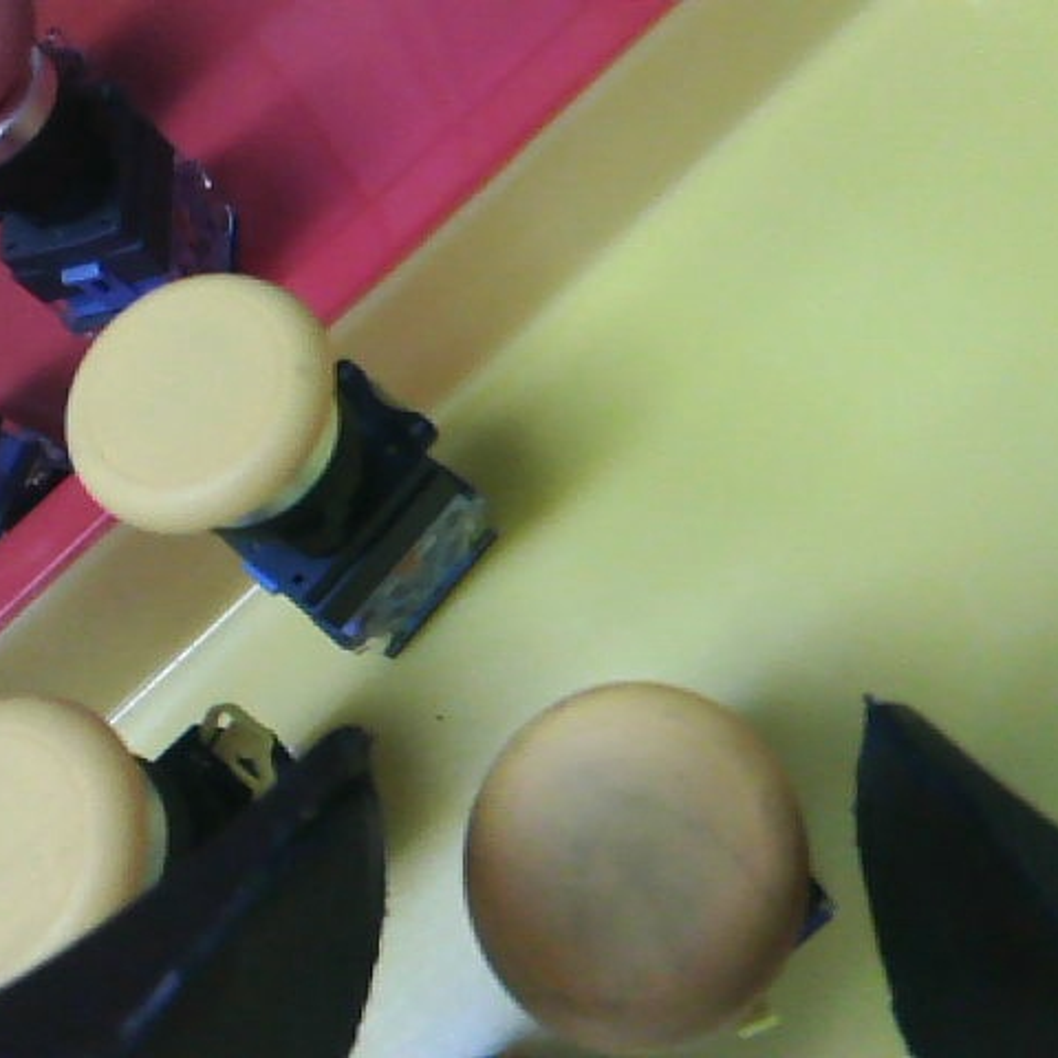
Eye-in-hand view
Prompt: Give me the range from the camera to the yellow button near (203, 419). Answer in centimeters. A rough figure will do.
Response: 15 centimeters

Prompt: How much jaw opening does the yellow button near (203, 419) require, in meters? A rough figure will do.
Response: 0.04 meters

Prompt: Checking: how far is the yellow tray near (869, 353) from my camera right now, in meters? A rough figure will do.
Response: 0.21 meters

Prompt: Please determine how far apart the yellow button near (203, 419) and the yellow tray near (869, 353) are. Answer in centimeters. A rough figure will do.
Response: 13 centimeters

